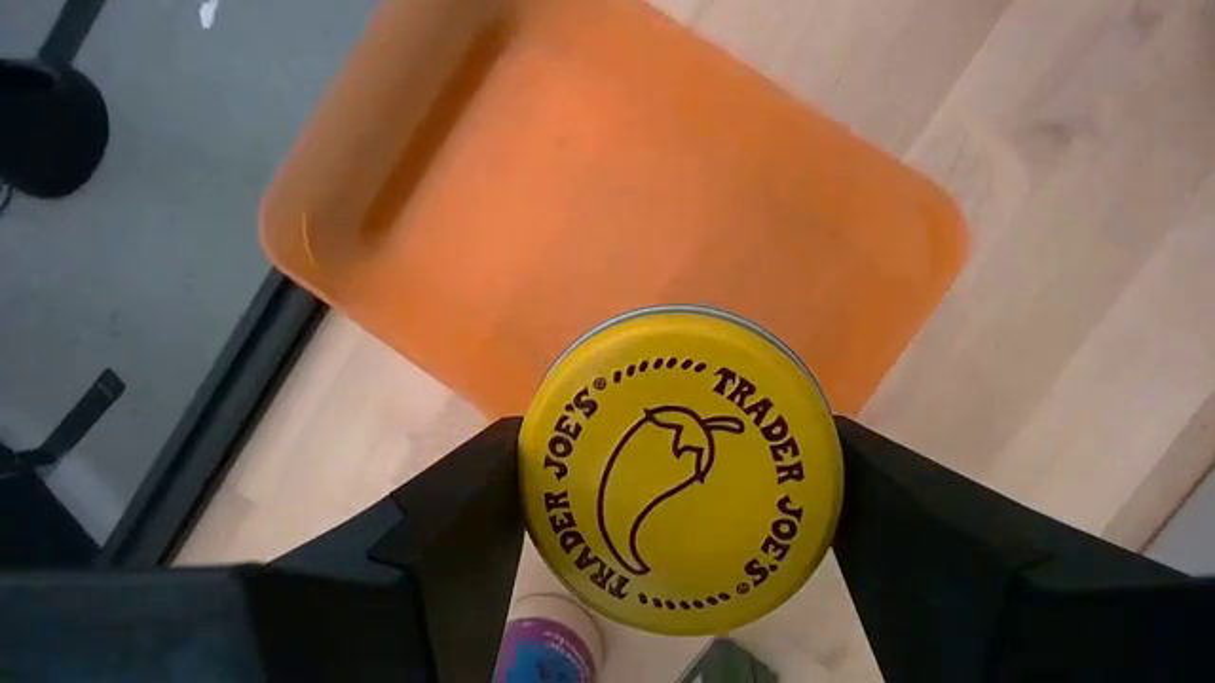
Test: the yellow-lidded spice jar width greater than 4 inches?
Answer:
no
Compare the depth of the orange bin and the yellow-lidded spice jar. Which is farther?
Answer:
Of the orange bin and the yellow-lidded spice jar, the one with the larger depth is the orange bin.
